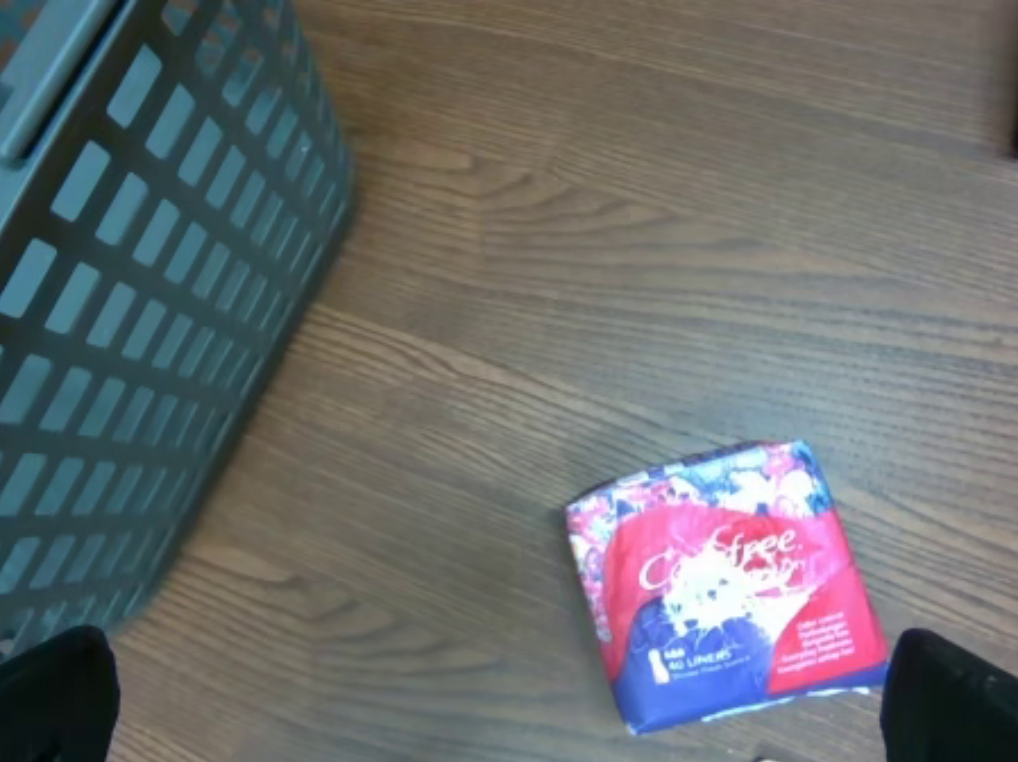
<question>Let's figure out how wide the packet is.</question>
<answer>For the packet, the width is 127 mm.</answer>
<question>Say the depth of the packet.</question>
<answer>From the viewpoint of this photo, the packet is 349 mm away.</answer>
